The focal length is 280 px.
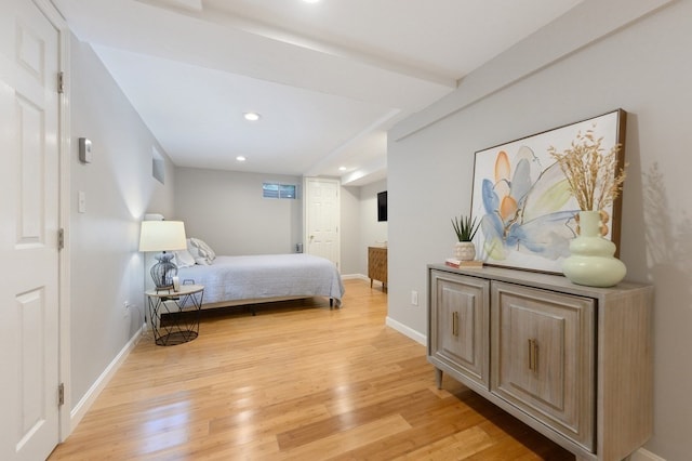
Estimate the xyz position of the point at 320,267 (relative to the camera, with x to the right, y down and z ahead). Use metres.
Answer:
(-0.36, 0.53, 4.01)

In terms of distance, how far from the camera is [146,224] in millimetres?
2686

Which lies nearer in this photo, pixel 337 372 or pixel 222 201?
pixel 337 372

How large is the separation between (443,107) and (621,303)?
1.83 metres

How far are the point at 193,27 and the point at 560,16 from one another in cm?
202

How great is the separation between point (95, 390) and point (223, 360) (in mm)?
813

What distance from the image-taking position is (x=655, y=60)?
1.26m

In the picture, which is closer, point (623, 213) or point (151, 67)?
point (623, 213)

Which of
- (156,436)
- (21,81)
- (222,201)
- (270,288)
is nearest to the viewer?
(21,81)

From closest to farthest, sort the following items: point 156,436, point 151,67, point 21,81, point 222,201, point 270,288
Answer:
1. point 21,81
2. point 156,436
3. point 151,67
4. point 270,288
5. point 222,201

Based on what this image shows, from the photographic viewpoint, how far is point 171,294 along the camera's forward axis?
8.86ft

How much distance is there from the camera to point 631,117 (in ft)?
4.37

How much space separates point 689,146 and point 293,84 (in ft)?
7.23

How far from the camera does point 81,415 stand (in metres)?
1.63

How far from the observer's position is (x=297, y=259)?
4473mm

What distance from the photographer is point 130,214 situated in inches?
101

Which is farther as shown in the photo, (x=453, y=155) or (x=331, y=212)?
(x=331, y=212)

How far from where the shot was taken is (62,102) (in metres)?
1.44

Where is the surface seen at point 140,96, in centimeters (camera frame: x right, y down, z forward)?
(-185, -120, 256)

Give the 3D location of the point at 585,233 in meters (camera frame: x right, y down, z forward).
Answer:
(1.08, 0.01, 1.28)

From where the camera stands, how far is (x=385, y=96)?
7.75 ft

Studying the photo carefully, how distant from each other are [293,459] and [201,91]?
108 inches

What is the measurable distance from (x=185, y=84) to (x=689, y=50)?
304 cm
